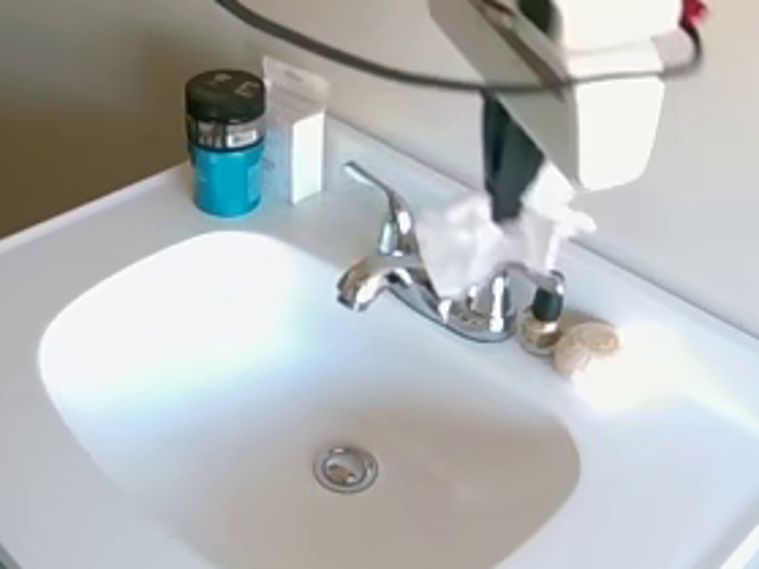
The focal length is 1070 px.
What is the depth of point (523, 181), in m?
0.65
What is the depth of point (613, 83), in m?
0.51
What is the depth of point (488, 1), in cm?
55.9
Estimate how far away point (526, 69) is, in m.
0.56
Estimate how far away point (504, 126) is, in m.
0.62
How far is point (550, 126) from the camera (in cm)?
54.9
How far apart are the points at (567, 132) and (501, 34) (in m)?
0.08
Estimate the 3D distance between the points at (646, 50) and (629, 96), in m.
0.02
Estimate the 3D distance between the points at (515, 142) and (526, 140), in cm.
0.7
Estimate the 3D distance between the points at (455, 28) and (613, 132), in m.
0.15
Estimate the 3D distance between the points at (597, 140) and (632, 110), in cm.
2.2
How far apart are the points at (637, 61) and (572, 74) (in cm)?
3.3
